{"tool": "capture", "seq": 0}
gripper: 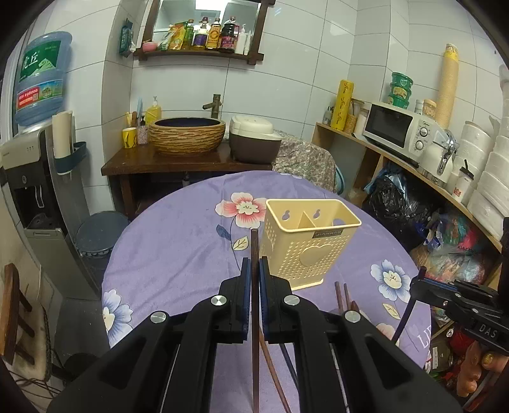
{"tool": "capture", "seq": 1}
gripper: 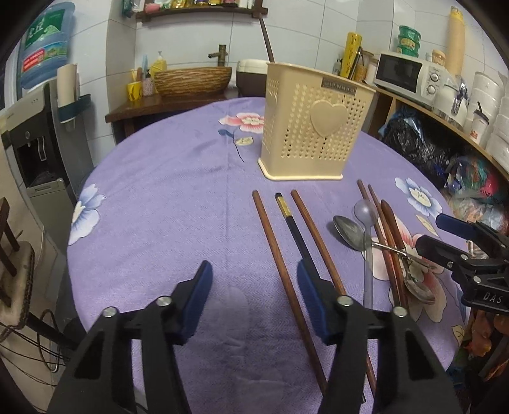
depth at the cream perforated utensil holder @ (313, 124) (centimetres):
21
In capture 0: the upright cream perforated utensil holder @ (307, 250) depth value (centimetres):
27
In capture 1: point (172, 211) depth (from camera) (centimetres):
20
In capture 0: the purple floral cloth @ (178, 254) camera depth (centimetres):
36
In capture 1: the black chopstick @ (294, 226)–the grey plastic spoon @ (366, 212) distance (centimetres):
10
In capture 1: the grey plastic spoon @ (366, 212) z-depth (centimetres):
22
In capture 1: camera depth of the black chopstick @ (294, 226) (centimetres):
20
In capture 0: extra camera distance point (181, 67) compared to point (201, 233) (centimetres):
43
